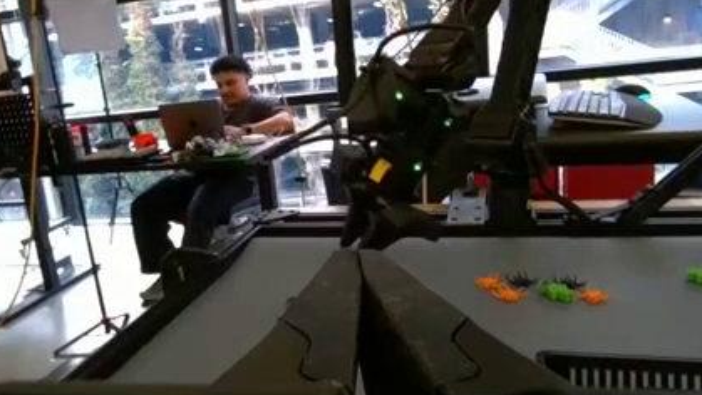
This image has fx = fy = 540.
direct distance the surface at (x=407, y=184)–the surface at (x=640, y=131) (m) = 0.67
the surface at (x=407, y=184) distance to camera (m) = 0.62
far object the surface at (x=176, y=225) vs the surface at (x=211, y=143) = surface at (x=176, y=225)
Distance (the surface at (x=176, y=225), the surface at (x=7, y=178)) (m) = 0.82
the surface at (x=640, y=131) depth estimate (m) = 1.08
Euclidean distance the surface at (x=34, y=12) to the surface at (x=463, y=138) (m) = 2.48
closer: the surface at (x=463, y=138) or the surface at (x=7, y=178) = surface at (x=463, y=138)
